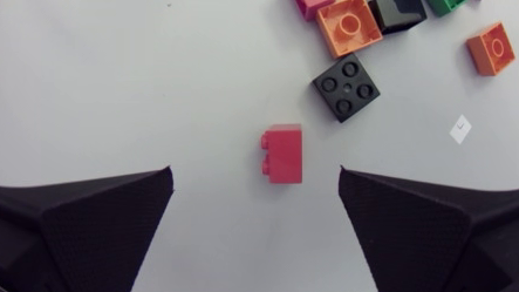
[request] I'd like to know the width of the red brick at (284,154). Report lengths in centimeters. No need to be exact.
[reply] 2 centimeters.
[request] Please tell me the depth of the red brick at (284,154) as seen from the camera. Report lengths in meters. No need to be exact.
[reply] 0.15 meters.
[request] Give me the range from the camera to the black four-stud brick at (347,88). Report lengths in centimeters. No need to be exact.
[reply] 15 centimeters.
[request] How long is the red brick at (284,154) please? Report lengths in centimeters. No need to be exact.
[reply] 3 centimeters.
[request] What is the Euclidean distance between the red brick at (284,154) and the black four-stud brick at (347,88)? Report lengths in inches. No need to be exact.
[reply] 2 inches.
